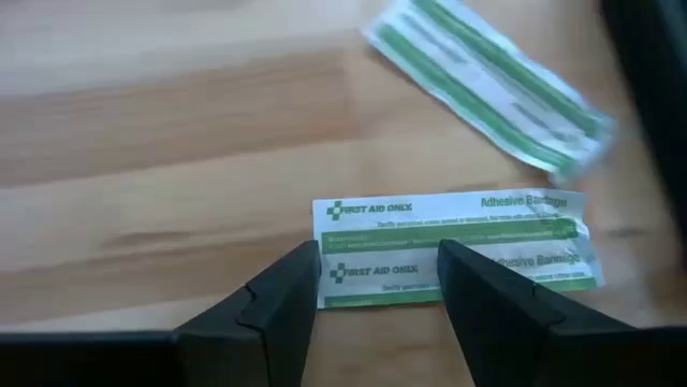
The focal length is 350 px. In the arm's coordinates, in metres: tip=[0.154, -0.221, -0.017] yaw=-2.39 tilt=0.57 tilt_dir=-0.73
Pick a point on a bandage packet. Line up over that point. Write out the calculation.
Bandage packet: at (419, 234)
Where the gripper would land: (382, 254)
Gap right in the image ≈ 0.013 m
Gap up in the image ≈ 0.006 m
Image right, in the arm's axes = (cos(yaw), sin(yaw)) = (cos(-2.39), sin(-2.39)) = (-0.731, -0.683)
Image up, in the arm's axes = (-sin(yaw), cos(yaw)) = (0.683, -0.731)
Move = gap right × image right + gap up × image up = 0.013 × (-0.731, -0.683) + 0.006 × (0.683, -0.731) = (-0.005, -0.013) m
New position = tip + move = (0.154, -0.221) + (-0.005, -0.013) = (0.149, -0.234) m
Length of the move = √((-0.005)² + (-0.013)²) = 0.014 m
Already lined up (within 0.02 m)? 0.014 < 0.02, so yes
